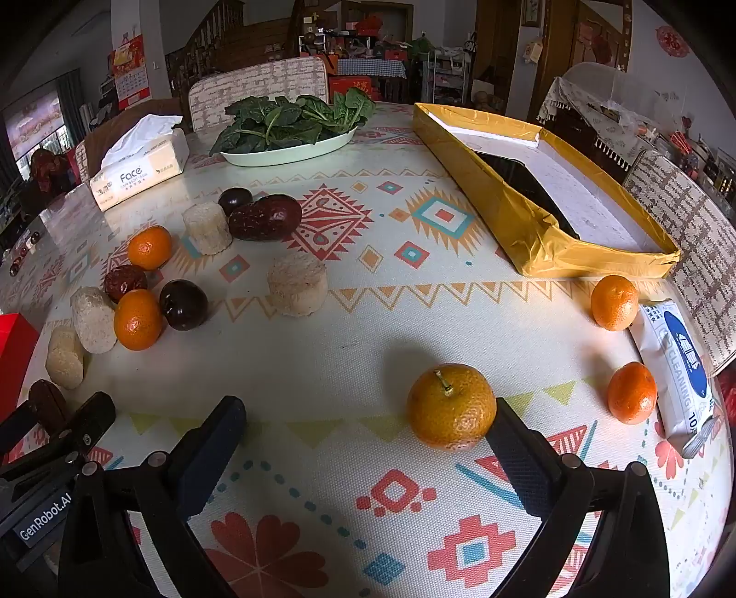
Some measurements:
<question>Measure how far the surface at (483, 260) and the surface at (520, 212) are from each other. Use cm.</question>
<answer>~4.1 cm</answer>
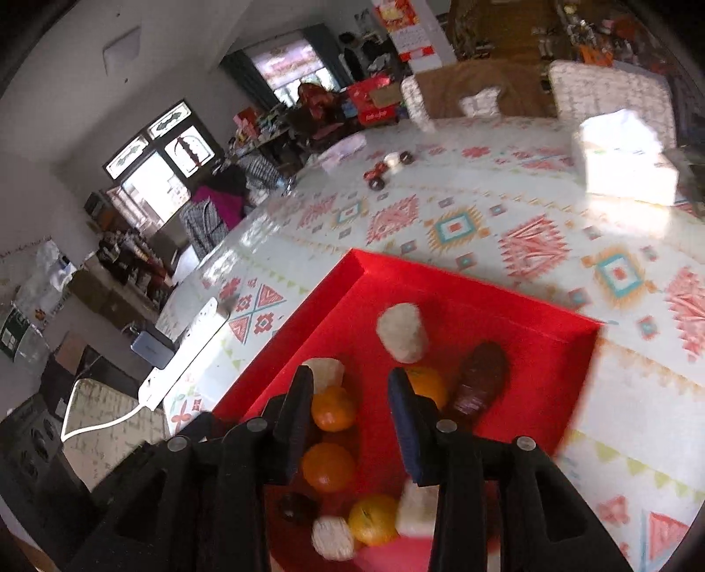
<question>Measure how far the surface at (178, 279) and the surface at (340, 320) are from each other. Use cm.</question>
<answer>~381.5 cm</answer>
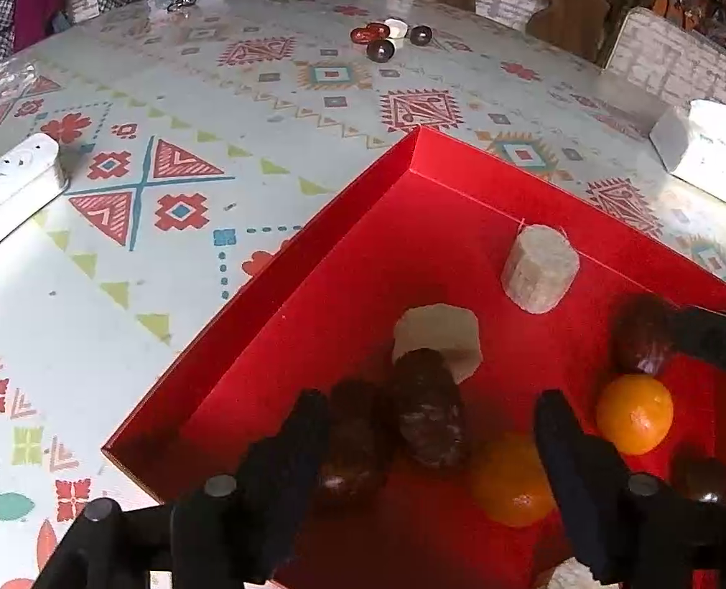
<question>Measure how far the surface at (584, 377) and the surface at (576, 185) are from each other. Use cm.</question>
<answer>~18.0 cm</answer>
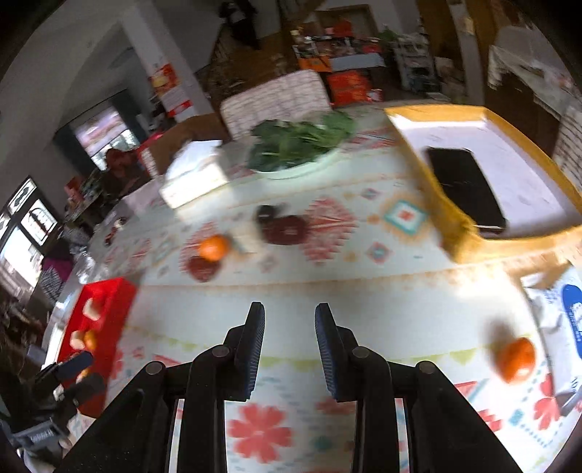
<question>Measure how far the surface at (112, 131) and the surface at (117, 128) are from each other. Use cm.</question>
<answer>~13.8 cm</answer>
